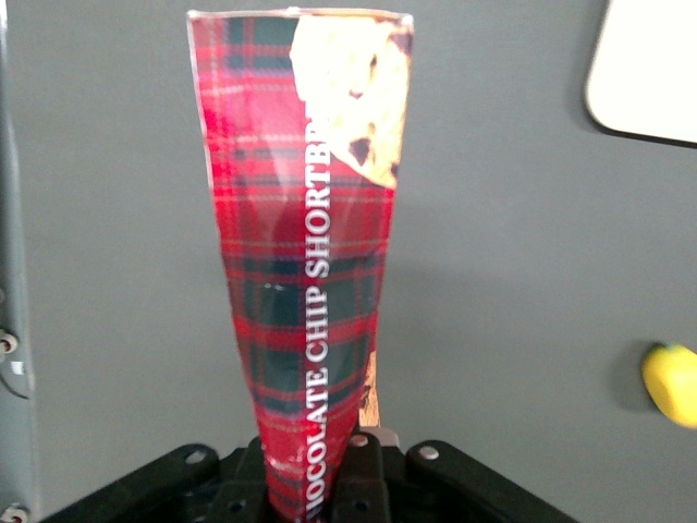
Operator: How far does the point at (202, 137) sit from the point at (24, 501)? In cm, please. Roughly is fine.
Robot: 46 cm.
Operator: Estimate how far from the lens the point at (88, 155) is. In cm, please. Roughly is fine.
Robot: 37 cm.
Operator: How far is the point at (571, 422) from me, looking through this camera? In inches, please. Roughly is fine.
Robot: 17 in.
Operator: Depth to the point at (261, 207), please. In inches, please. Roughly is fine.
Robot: 3 in.
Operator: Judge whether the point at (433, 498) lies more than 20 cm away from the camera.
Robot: No.
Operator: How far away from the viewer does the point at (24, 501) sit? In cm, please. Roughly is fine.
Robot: 48 cm.
